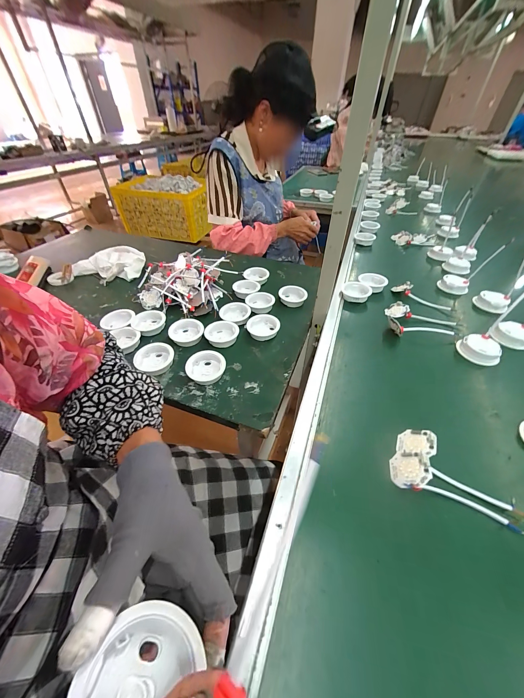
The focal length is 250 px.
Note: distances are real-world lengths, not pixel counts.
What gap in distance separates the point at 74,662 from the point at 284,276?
0.799 metres

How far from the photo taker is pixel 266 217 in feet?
3.389

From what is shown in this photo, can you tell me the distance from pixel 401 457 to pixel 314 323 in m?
0.356

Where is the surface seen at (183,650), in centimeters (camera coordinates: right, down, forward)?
(-5.5, 20.9, 17.6)

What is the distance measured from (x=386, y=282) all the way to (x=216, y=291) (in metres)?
0.460

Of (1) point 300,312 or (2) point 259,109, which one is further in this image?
(2) point 259,109

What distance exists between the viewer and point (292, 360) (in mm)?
524

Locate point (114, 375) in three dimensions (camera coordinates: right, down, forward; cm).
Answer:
(-18.2, 3.3, 31.4)

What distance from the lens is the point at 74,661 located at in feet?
0.448

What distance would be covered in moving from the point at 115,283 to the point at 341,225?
667 millimetres

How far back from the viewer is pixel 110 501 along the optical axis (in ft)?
1.131

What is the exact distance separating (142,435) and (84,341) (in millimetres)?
132

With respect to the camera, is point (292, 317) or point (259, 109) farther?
point (259, 109)

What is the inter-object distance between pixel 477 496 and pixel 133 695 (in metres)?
0.387

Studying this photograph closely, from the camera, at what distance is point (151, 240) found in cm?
105.6

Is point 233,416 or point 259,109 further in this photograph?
point 259,109

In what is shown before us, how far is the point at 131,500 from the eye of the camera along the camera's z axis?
205mm

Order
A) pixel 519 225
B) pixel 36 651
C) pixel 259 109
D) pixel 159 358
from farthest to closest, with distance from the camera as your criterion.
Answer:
pixel 519 225 → pixel 259 109 → pixel 159 358 → pixel 36 651

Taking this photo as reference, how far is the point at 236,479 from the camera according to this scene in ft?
1.661

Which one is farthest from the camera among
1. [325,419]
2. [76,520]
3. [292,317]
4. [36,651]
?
[292,317]

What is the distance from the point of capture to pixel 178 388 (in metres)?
0.473

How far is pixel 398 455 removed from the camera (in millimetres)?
351

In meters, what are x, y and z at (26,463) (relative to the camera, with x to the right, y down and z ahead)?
(-0.187, 0.091, 0.203)
